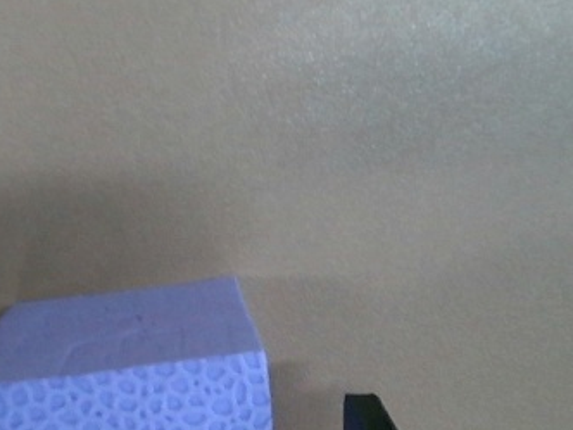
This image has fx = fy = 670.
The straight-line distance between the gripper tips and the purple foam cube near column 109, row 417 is 4.7cm.
